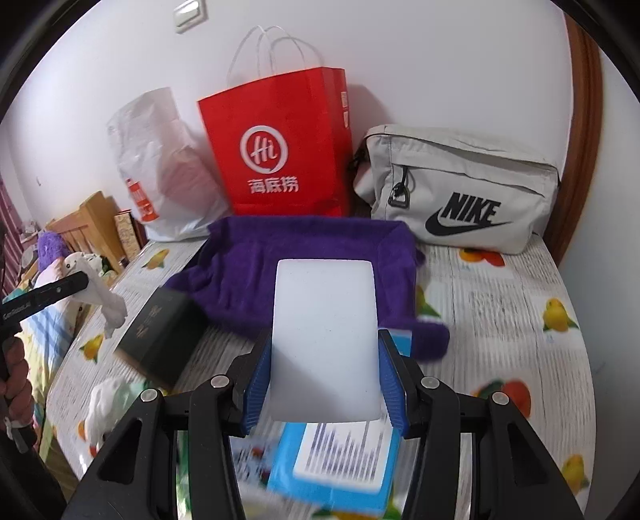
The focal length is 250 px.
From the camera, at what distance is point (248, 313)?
1.025 feet

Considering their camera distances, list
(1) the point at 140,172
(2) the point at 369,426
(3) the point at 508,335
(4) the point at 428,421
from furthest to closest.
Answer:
(1) the point at 140,172, (3) the point at 508,335, (2) the point at 369,426, (4) the point at 428,421

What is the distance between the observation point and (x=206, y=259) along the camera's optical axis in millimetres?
389

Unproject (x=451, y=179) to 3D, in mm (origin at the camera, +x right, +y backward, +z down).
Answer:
(178, -298, -129)

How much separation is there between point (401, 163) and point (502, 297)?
9.46 inches

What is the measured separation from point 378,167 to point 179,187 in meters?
0.355

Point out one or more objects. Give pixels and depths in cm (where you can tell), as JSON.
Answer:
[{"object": "purple towel", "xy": [312, 256]}, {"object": "dark box", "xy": [164, 332], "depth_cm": 23.4}, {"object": "white sponge block", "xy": [325, 340], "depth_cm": 11.0}]

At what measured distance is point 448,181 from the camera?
11.80 inches

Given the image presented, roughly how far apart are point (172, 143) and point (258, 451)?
48.5 centimetres

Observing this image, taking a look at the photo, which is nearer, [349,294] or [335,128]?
[349,294]

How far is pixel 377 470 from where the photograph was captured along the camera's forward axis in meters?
0.127

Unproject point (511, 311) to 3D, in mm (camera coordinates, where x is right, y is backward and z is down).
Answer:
(251, -260, 53)

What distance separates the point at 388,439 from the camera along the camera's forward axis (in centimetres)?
14.3

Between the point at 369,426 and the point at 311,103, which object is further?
the point at 311,103

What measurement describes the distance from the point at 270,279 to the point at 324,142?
0.216m

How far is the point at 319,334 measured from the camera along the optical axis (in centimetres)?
11.1

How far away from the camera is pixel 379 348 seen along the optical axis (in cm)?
10.8

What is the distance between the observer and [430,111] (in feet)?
1.133
